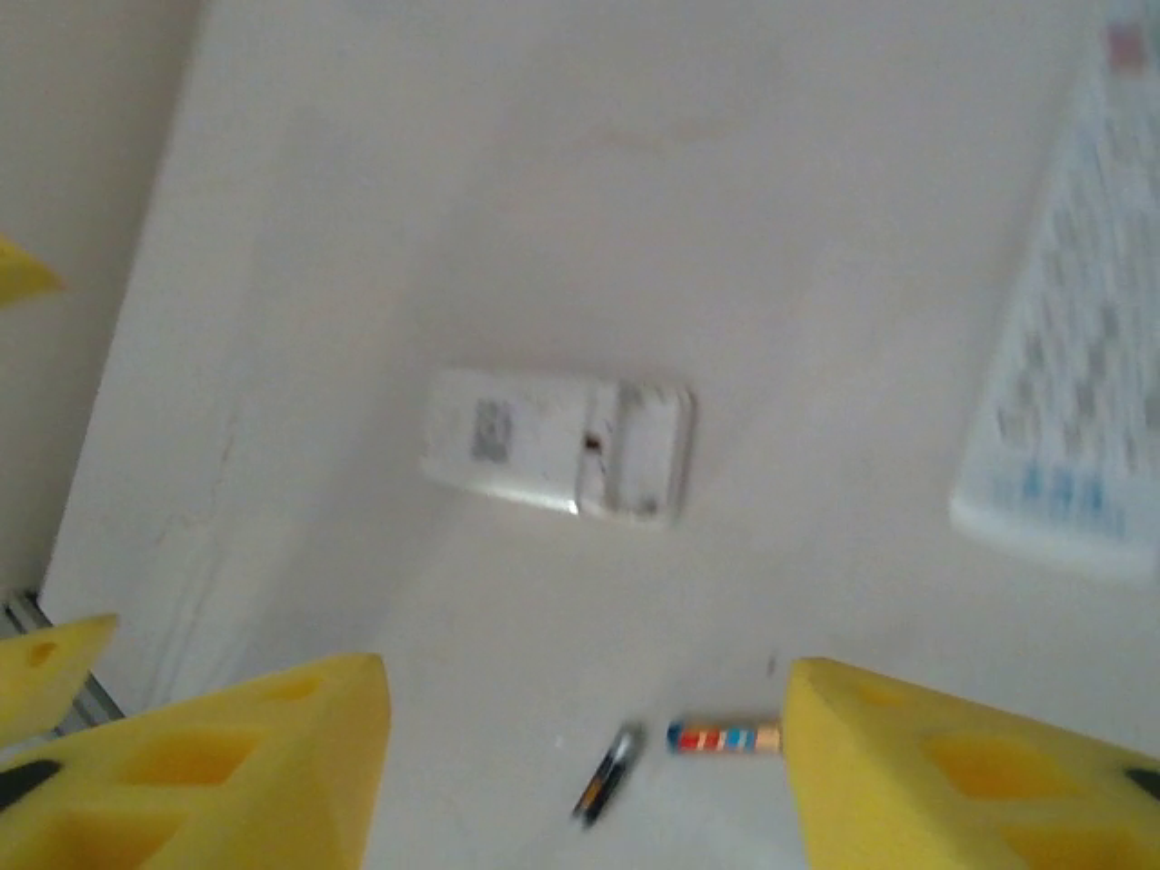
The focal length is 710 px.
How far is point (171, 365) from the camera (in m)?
0.498
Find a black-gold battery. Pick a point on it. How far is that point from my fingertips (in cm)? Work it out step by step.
Where the fingertips would meet: pixel (586, 689), depth ≈ 9.4 cm
Black-gold battery: pixel (626, 747), depth ≈ 26.2 cm
Ahead = object depth - fingertip depth = 26.2 - 9.4 = 16.8 cm
Right of the fingertips ≈ 1.7 cm
Down from the fingertips ≈ 8.2 cm
Straight-line distance = sqrt(ahead^2 + right^2 + down^2) = sqrt(16.8^2 + 1.7^2 + 8.2^2) = 18.8 cm
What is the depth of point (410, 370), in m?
0.359
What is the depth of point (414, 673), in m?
0.332
